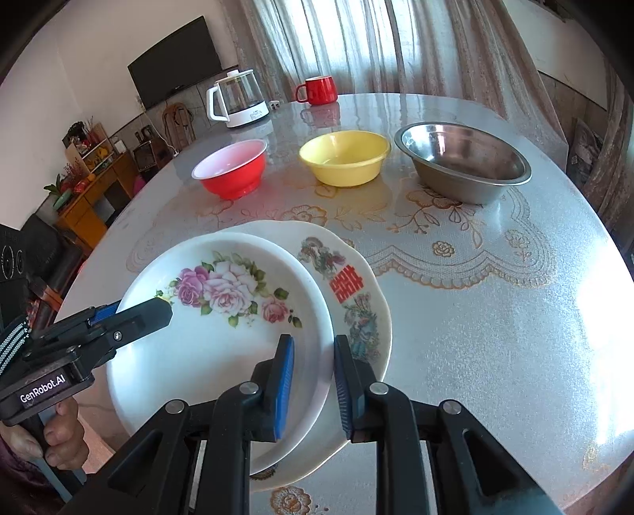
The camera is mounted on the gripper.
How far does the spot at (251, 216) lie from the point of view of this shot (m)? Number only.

0.282

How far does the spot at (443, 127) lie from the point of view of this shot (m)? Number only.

0.246

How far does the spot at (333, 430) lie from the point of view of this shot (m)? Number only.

0.096

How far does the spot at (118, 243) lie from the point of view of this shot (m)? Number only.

0.345

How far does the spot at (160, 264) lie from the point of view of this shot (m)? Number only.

0.152

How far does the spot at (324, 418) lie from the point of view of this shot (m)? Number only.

0.101

